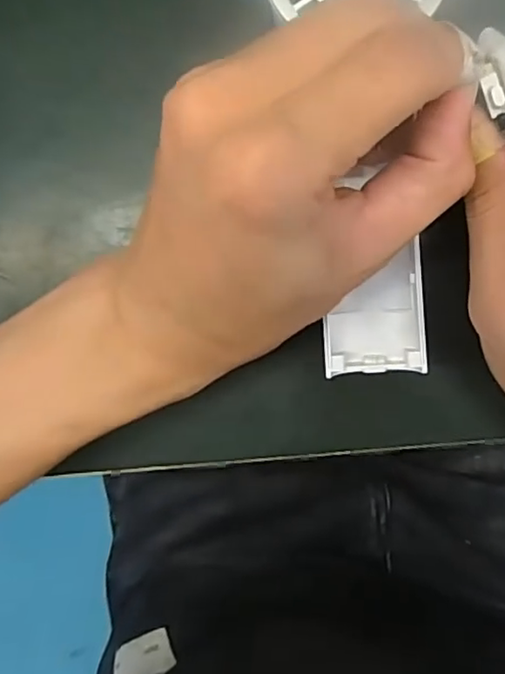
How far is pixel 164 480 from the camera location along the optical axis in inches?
17.34

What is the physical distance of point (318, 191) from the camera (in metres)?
0.126

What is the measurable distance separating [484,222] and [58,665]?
0.453m

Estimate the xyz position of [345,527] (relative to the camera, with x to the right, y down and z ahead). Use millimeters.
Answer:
(62, 118, 403)

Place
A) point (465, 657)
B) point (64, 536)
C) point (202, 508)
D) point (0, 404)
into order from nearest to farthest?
point (0, 404) → point (465, 657) → point (202, 508) → point (64, 536)

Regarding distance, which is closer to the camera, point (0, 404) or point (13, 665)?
point (0, 404)

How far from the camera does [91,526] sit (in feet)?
1.667

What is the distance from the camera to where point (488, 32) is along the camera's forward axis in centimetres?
15.4

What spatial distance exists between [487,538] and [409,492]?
0.062 metres

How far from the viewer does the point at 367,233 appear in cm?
15.3

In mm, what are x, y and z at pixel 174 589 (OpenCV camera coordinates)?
(-46, 158, 426)

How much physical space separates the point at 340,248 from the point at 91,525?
16.47 inches

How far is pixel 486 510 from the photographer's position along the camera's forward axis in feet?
1.385

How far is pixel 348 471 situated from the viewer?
1.345 ft

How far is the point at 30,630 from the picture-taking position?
469 mm

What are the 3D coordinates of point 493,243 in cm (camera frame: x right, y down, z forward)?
(7.0, -2.7, 16.4)

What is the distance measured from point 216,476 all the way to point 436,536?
0.152m

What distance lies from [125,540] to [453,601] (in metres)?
0.225

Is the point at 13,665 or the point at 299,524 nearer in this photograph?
the point at 299,524

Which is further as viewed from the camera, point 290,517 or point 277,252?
point 290,517

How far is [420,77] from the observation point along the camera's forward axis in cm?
12.2

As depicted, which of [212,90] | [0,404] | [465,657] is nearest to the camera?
[212,90]
